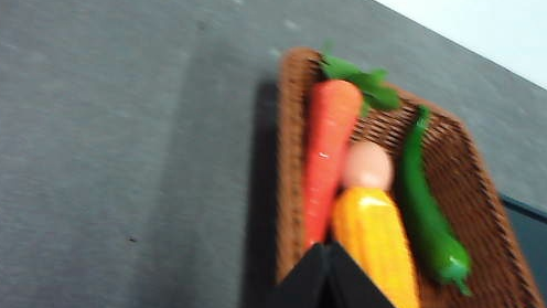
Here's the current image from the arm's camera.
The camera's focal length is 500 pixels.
1. Along the approach direction, how far is the green pepper past the fingertips in centimetres? Tell me briefly.
Roughly 24.0 cm.
2. My fingers vs the green pepper: how far apart, left to right in centimetres? Tell me briefly.
7.9 cm right, roughly.
3. Fingertips to the orange-yellow corn: how far in centimetres? Tell me briefly.
Around 19.3 cm, I'd say.
4. How far forward until the jaws are level with the orange-red carrot in centimetres? Tell me briefly.
23.1 cm more.
5. What lateral correction lines the TCP up with the brown wicker basket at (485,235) in centimetres? Tell me briefly.
Maybe 12.2 cm right.
6. gripper axis vs the orange-red carrot: inside 5 cm?
nope
